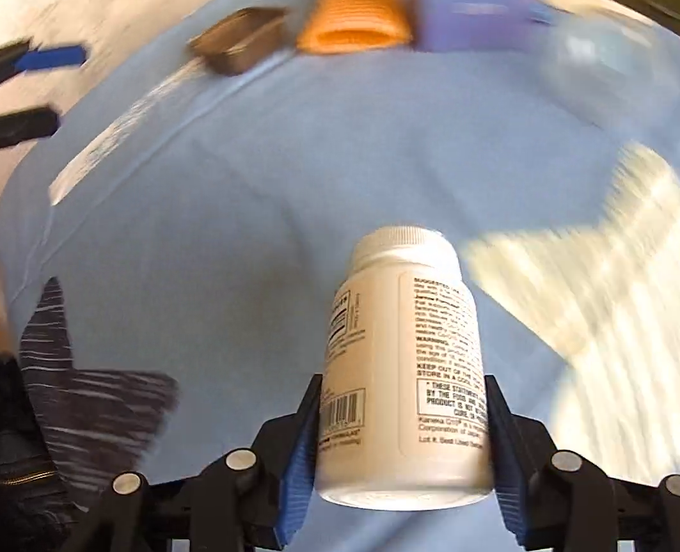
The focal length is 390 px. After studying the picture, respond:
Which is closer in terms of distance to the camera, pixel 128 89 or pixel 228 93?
pixel 228 93

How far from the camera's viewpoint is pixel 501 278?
0.167 m

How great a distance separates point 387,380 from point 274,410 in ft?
0.290

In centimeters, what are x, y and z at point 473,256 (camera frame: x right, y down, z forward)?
(6.1, -0.9, 17.4)

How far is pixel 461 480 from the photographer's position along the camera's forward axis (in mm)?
76

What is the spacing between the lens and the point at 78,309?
0.206 m

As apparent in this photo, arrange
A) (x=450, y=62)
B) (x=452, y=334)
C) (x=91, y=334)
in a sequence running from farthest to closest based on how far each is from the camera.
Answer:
(x=450, y=62)
(x=91, y=334)
(x=452, y=334)

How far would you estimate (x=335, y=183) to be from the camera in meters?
0.205

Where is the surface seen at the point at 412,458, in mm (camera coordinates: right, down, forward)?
(15, 39, 77)

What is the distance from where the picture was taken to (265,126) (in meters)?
0.236

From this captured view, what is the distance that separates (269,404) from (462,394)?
99 mm

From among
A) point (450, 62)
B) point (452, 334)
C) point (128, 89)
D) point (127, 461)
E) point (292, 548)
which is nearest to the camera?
point (452, 334)

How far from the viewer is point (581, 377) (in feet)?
0.461

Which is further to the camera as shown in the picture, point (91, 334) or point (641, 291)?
point (91, 334)

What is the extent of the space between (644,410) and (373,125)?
208 mm

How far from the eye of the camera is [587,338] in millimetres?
147

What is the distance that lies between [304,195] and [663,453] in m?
0.219

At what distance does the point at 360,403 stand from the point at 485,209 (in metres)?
0.132

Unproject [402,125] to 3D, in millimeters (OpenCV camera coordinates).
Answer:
(34, -88, 216)

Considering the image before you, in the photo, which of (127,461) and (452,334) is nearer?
(452,334)

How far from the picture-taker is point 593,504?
0.052 meters

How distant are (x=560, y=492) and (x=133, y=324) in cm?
20.6

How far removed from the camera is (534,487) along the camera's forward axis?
0.208 feet
